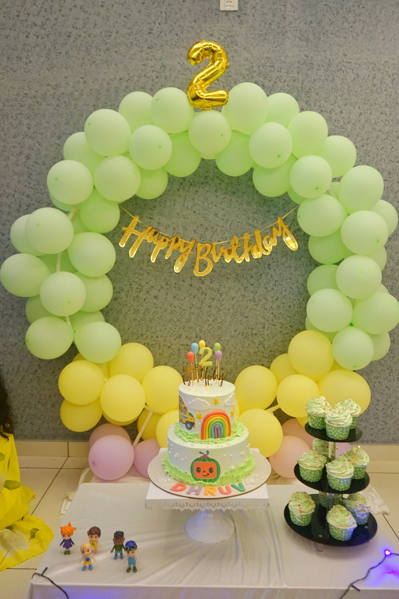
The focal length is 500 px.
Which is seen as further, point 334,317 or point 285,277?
point 285,277

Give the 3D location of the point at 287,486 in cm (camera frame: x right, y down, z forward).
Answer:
(41, 87, 235)

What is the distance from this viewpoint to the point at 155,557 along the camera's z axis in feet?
6.14

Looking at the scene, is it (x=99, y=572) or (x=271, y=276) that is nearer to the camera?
(x=99, y=572)

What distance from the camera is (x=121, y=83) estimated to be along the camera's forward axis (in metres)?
2.88

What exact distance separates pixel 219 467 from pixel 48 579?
707 mm

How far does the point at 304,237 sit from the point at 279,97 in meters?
0.81

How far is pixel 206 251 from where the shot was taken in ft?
9.32

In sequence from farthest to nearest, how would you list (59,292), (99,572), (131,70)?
(131,70)
(59,292)
(99,572)

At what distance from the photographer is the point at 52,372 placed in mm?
3088

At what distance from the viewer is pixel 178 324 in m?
3.04

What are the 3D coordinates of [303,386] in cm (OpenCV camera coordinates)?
(54, 45, 261)

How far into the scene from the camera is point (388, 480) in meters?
2.92

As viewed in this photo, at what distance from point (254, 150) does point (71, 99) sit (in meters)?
1.16

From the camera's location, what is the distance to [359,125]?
9.56 feet

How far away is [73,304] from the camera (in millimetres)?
2484

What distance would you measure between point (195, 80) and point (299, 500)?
1.99 metres

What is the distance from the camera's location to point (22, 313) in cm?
307

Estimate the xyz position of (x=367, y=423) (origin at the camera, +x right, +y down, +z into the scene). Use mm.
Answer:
(1040, 770, 3129)

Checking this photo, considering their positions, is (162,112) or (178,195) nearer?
(162,112)

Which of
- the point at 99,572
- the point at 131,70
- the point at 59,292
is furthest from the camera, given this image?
the point at 131,70

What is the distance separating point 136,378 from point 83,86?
169cm

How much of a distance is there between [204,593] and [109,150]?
6.40 ft
